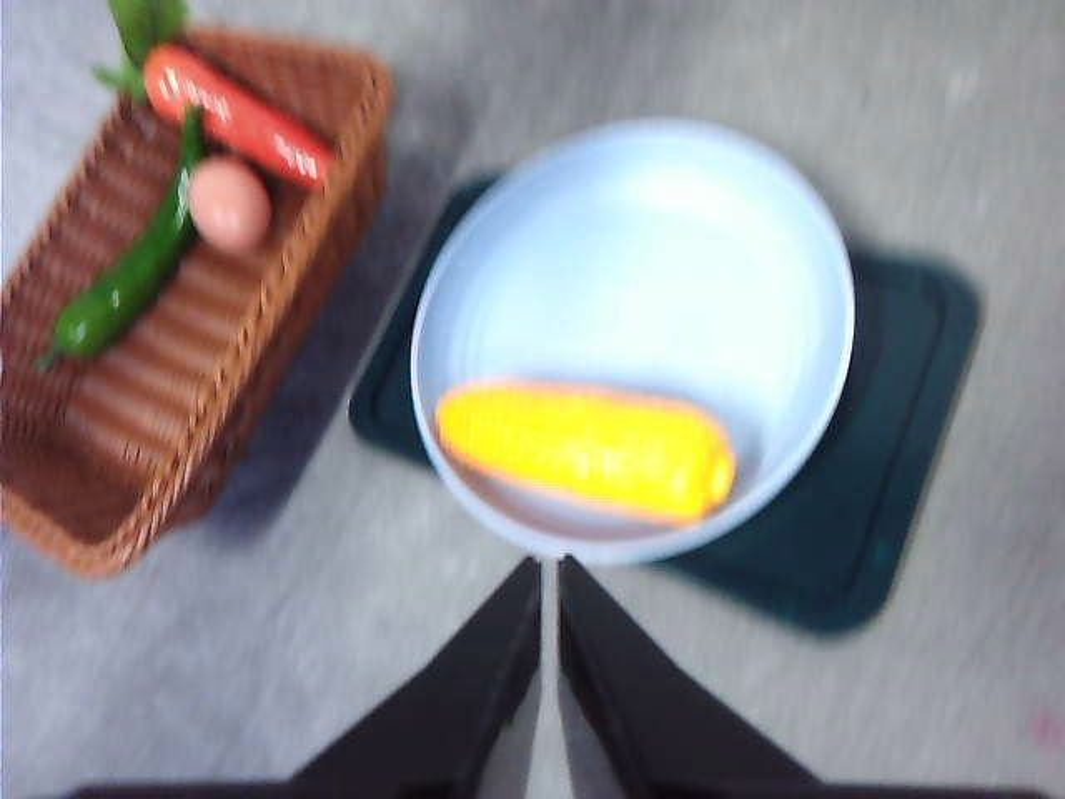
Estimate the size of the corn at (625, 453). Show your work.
Physical span ≈ 13.9 cm
Edges: (436, 423), (735, 471)
Span in pixels = sqrt((735 - 436)^2 + (471 - 423)^2) = 303 px
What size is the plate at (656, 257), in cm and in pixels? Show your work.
Physical span ≈ 19.8 cm
Edges: (413, 341), (851, 341)
Span in pixels = 851 - 413 = 438 px
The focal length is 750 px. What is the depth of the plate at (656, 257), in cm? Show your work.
Distance from the camera = focal length * physical span / span in pixels = 750 * 19.8 / 438 = 33.9 cm
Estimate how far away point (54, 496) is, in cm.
37.8
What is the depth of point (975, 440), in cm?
30.3
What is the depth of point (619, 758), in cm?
7.0
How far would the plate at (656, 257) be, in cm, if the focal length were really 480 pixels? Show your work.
Distance from the camera = focal length * physical span / span in pixels = 480 * 19.8 / 438 = 21.7 cm
